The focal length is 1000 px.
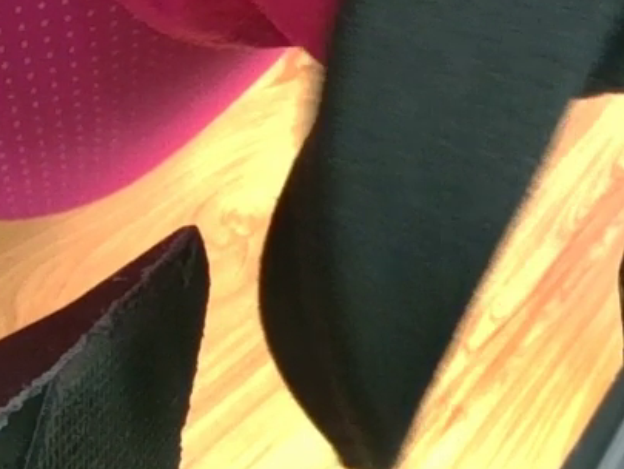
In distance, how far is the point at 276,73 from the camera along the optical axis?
0.342m

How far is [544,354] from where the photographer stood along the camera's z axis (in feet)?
1.428

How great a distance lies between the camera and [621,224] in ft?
1.690

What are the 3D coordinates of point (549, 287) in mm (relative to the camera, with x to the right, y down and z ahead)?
(108, 24, 449)

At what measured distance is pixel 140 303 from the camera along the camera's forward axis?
118 mm

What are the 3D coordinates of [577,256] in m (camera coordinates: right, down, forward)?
(0.128, 0.010, 0.474)

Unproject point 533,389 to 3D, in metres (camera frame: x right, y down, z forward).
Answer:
(0.095, 0.065, 0.424)

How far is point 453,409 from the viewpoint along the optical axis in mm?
381

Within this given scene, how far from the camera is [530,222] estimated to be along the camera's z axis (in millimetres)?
448

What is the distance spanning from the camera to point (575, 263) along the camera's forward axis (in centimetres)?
47.3

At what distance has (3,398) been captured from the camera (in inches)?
3.54

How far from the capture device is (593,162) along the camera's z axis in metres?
0.508
